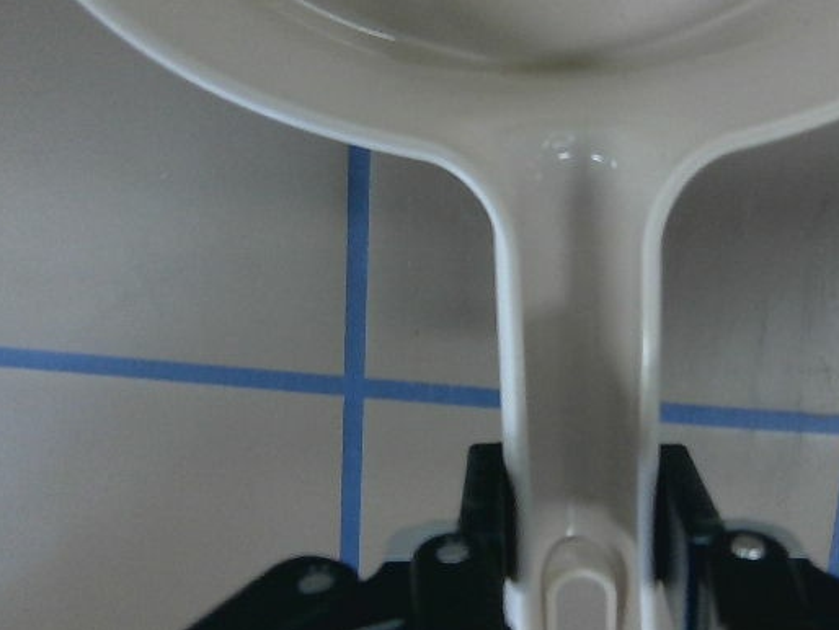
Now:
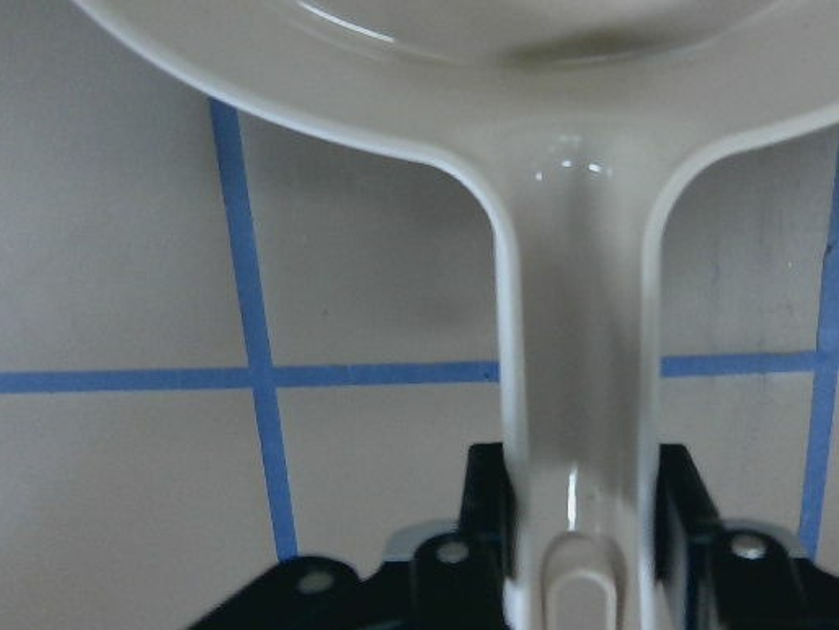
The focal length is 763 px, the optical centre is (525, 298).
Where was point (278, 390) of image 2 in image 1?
[366, 400]
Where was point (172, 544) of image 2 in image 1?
[248, 534]
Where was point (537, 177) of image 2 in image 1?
moved
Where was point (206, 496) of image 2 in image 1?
[286, 492]
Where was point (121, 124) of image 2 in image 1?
[274, 158]
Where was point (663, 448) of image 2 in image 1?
on the gripper
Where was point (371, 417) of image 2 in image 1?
[443, 433]
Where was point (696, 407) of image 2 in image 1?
[736, 456]
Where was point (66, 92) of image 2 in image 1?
[234, 127]
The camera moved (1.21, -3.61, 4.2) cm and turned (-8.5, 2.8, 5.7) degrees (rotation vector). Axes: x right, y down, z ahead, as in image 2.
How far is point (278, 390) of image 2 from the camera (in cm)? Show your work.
Same point in image 1: (366, 400)
Lens distortion: small
Corrected for the turn = (366, 400) rotated by (8.5, -2.8, -5.7) degrees = (334, 304)
Shift in y = 304 - 390 = -86 px
Pixels from centre = 304 - 298 = 6 px
Depth = (focal length × move down - pixels from centre × move ahead) / shift = (763 × (-3.61) - 6 × 4.2) / (-86) = (-2754.43 - 25.2) / (-86) = -2779.63 / (-86) = 32.3 cm
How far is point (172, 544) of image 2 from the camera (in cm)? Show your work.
Same point in image 1: (248, 534)
Lens distortion: small
Corrected for the turn = (248, 534) rotated by (8.5, -2.8, -5.7) degrees = (235, 445)
Shift in y = 445 - 544 = -99 px
Pixels from centre = 445 - 298 = 147 px
Depth = (focal length × move down - pixels from centre × move ahead) / shift = (763 × (-3.61) - 147 × 4.2) / (-99) = (-2754.43 - 617.4) / (-99) = -3371.83 / (-99) = 34.1 cm
